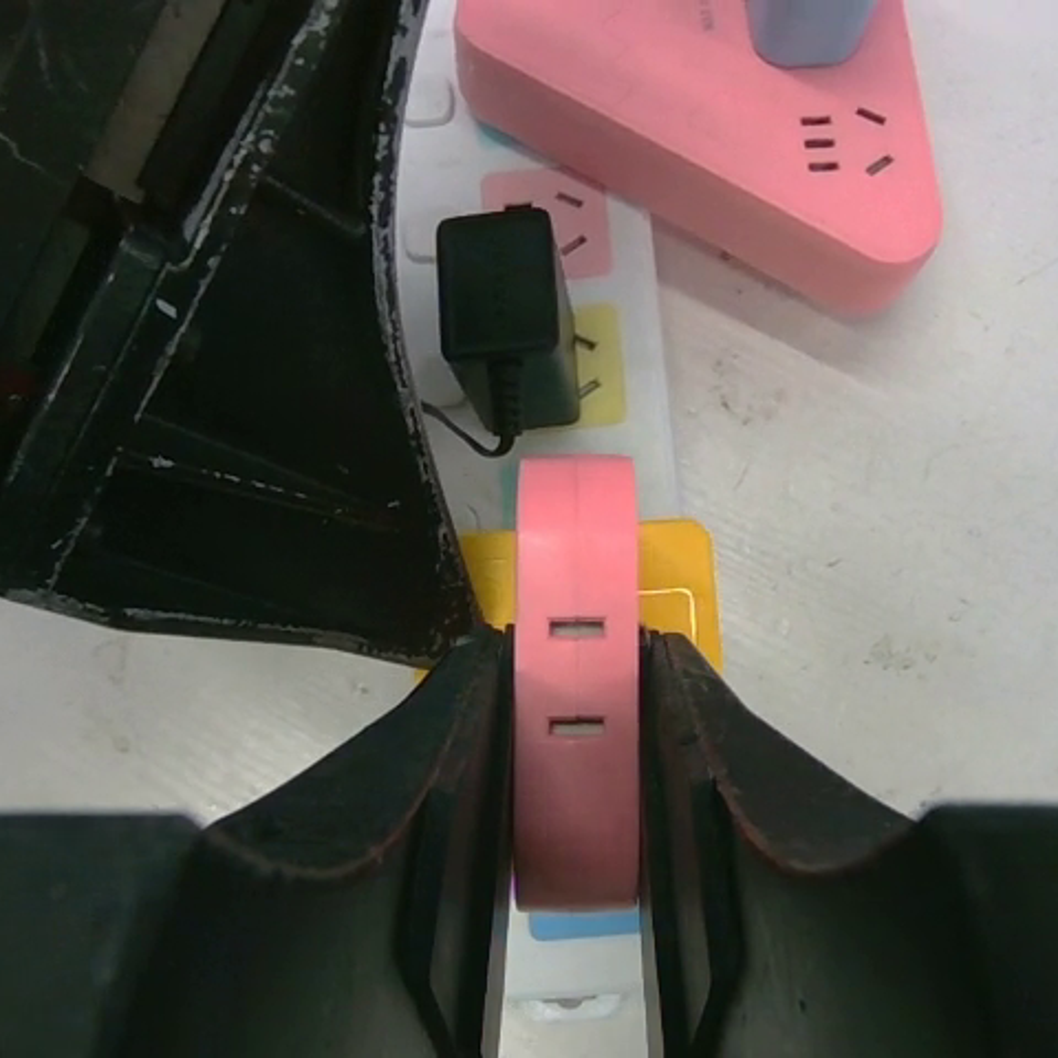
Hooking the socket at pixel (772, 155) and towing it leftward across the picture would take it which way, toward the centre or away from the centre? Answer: toward the centre
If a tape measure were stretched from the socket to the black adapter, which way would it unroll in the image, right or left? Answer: left
